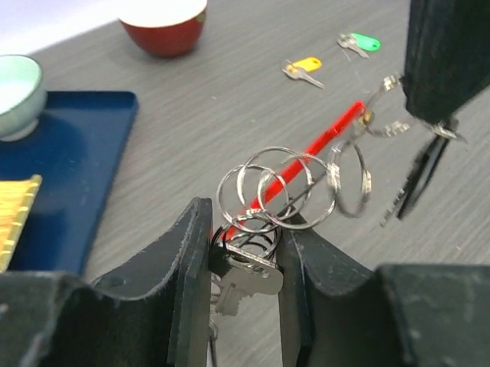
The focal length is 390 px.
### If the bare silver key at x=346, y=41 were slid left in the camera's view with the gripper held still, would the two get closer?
yes

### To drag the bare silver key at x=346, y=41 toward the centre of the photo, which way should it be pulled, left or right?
left

